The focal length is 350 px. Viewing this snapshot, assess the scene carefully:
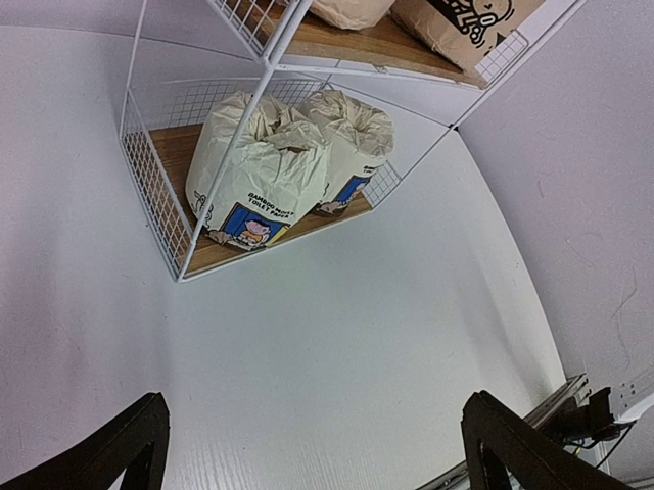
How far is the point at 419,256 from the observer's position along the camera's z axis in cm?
51.6

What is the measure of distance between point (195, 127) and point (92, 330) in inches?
10.98

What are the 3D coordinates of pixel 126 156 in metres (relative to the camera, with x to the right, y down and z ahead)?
(-0.221, -0.095, 0.353)

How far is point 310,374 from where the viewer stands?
337mm

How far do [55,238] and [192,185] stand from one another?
5.90 inches

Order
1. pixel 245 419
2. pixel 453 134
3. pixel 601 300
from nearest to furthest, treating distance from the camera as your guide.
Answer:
pixel 245 419 → pixel 601 300 → pixel 453 134

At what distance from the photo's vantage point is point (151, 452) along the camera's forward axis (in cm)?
8.0

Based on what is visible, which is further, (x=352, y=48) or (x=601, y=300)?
(x=601, y=300)

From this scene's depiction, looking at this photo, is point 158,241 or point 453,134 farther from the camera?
point 453,134

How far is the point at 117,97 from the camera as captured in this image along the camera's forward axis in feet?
1.27

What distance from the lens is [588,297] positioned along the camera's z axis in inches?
23.67

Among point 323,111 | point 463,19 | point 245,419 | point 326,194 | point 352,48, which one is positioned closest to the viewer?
point 352,48

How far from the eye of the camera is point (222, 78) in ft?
1.60

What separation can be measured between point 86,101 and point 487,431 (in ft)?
1.66

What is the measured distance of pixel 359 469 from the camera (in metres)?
0.30

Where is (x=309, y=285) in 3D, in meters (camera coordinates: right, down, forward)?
(-0.009, 0.052, 0.393)

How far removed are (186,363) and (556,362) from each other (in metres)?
0.71

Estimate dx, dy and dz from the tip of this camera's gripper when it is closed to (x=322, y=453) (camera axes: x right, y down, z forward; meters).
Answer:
(0.005, 0.157, 0.203)

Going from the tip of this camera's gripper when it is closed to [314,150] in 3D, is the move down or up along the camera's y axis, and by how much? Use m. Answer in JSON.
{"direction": "up", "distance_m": 0.123}

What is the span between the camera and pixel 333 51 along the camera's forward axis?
0.17 meters

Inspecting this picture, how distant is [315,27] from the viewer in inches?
6.79

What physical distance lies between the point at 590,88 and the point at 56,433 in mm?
1070

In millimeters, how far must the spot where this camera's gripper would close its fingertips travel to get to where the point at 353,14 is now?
193

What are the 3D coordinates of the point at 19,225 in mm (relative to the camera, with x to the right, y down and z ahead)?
(-292, -14, 254)

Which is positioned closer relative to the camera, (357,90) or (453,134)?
(357,90)

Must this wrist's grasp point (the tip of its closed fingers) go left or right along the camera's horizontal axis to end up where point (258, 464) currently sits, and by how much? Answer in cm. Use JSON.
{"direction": "left", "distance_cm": 5.3}

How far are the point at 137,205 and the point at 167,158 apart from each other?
69mm
